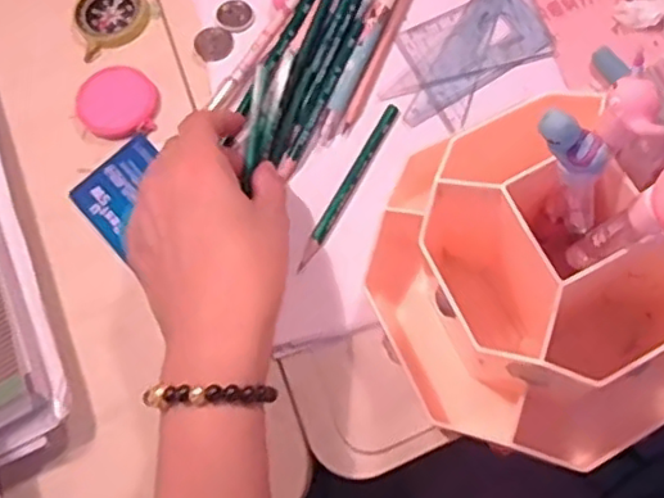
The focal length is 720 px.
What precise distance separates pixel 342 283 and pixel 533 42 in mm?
194

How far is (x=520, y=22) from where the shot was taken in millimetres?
436

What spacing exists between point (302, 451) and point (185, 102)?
219 mm

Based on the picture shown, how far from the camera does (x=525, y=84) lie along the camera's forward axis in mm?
426

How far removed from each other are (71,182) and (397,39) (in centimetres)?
21.3

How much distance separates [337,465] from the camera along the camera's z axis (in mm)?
390

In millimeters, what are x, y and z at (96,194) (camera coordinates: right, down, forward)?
(-132, -35, 447)

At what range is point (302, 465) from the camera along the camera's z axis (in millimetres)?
393

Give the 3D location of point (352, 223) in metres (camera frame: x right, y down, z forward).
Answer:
(0.014, -0.016, 0.409)

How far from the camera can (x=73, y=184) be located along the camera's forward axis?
1.482ft

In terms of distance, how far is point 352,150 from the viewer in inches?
16.92

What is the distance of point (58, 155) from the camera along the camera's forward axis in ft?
1.501

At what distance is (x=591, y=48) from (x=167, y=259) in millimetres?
285

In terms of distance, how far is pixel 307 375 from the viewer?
1.333ft

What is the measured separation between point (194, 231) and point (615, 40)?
288 millimetres

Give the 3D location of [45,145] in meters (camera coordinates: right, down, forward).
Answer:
(-0.166, -0.065, 0.460)

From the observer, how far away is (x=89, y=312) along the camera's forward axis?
0.430 m
